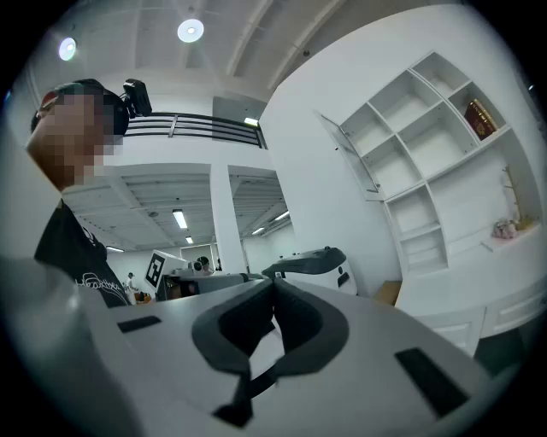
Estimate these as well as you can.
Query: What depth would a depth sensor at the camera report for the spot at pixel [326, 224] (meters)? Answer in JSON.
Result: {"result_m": 1.28}
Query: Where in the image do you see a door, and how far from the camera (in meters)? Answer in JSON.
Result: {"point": [349, 158], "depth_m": 0.58}
